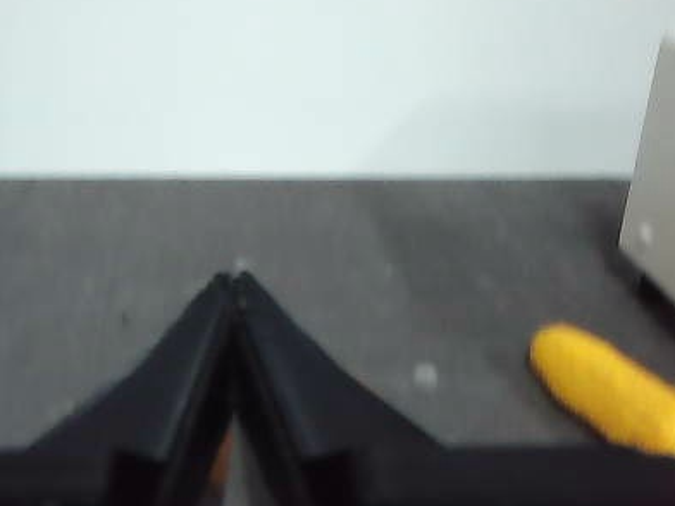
For alignment with the yellow corn cob near 629,405, how should the TCP move sideways and vertically in the tool frame?
21.9 cm right, then 21.9 cm down
What distance along the pointing axis separates the jaws from the yellow corn cob near 629,405?
25.1 cm
